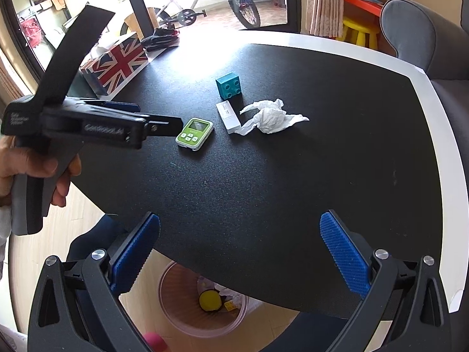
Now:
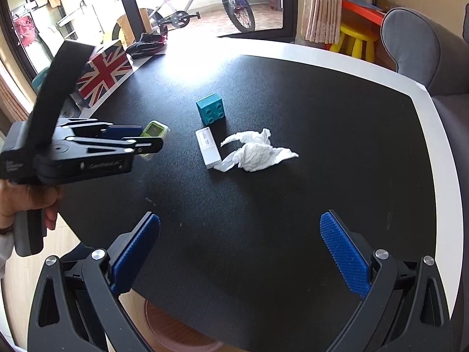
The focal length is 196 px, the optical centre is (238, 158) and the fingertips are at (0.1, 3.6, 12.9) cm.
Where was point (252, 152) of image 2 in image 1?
[269, 115]
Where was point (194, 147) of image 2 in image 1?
[215, 117]
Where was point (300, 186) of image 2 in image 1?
[312, 145]
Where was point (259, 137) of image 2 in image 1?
[274, 104]
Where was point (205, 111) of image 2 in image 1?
[225, 86]
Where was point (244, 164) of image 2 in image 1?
[262, 126]
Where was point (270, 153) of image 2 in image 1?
[284, 119]
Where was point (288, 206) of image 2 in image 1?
[302, 161]
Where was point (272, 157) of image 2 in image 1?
[286, 122]
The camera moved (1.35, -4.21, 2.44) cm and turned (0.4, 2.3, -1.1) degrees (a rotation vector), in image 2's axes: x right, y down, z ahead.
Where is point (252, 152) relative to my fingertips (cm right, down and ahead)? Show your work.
Same point in image 1: (269, 115)
Lens distortion: small
Corrected for the turn = (269, 115) rotated by (-0.4, -2.3, 1.1) degrees = (262, 117)
Shift in y = 117 - 152 = -35 px
Pixels from centre = 117 - 158 = -41 px
Depth = (focal length * move down - pixels from centre * move ahead) / shift = (196 * (-4.21) - (-41) * 2.44) / (-35) = (-825.16 - (-100.04)) / (-35) = -725.12 / (-35) = 20.7 cm
Right of the camera = (x - centre x) * depth / focal length = (252 - 238) * 20.7 / 196 = 1.5 cm
Down from the camera = (y - centre y) * depth / focal length = (152 - 158) * 20.7 / 196 = -0.6 cm
Offset = (right, down, depth) - fingertips = (1.5, -0.6, 20.7) - (0.1, 3.6, 12.9) = (1.4, -4.2, 7.8) cm
Would the fingertips close on that exact spot? no
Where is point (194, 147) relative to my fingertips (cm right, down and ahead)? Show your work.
Same point in image 1: (215, 117)
Lens distortion: small
Corrected for the turn = (215, 117) rotated by (-0.4, -2.3, 1.1) degrees = (208, 118)
Shift in y = 118 - 147 = -29 px
Pixels from centre = 118 - 158 = -40 px
Depth = (focal length * move down - pixels from centre * move ahead) / shift = (196 * (-4.21) - (-40) * 2.44) / (-29) = (-825.16 - (-97.6)) / (-29) = -727.56 / (-29) = 25.1 cm
Right of the camera = (x - centre x) * depth / focal length = (194 - 238) * 25.1 / 196 = -5.6 cm
Down from the camera = (y - centre y) * depth / focal length = (147 - 158) * 25.1 / 196 = -1.4 cm
Offset = (right, down, depth) - fingertips = (-5.6, -1.4, 25.1) - (0.1, 3.6, 12.9) = (-5.7, -5.0, 12.2) cm
Would the fingertips close on that exact spot? no
